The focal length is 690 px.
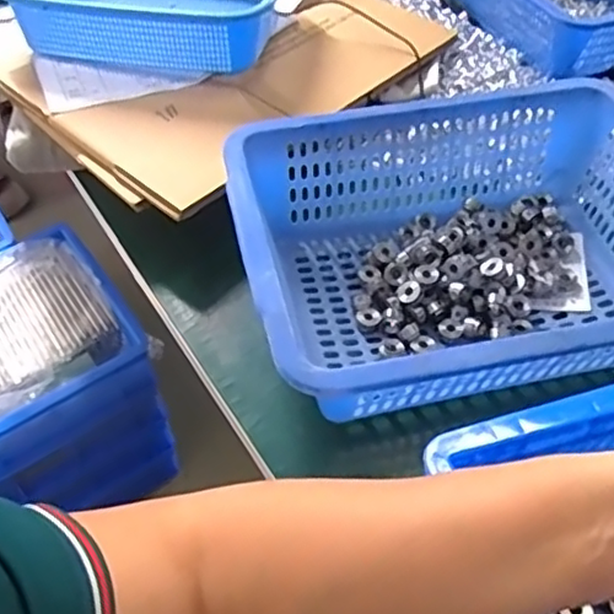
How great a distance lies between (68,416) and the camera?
977 mm

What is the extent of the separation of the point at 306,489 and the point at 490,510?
0.293 feet

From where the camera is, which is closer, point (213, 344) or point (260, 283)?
point (260, 283)

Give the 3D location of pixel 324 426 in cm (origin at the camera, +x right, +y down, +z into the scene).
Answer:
(1.3, 9.1, 52.9)

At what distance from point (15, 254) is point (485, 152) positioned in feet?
2.525

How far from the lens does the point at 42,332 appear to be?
100.7 cm

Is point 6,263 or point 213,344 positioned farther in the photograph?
point 6,263

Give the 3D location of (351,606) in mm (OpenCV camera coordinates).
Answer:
(20, 136, 322)

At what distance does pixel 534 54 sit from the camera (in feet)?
2.653

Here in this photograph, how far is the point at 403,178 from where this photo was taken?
636 mm

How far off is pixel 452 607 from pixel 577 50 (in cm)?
63.5

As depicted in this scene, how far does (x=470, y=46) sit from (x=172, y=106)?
0.375 m

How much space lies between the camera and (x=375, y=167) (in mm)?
624

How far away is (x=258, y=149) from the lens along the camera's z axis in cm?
58.7

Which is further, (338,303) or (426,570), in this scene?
(338,303)

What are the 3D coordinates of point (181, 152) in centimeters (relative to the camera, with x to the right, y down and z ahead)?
(-11.4, -13.9, 61.7)

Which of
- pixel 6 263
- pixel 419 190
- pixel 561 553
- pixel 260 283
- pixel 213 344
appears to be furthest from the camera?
pixel 6 263

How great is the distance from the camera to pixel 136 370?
3.289 ft

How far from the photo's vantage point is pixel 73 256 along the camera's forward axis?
3.631 ft

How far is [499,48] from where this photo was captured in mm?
825

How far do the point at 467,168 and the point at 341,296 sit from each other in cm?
17.0

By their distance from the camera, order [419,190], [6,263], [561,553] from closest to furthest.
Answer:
[561,553] → [419,190] → [6,263]

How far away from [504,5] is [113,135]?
0.529m
